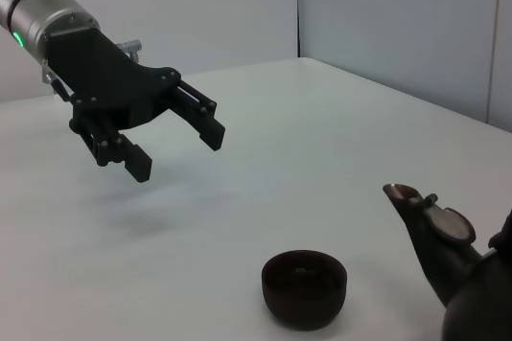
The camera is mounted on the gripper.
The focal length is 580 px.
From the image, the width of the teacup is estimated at 48 mm.
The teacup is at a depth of 364 mm.
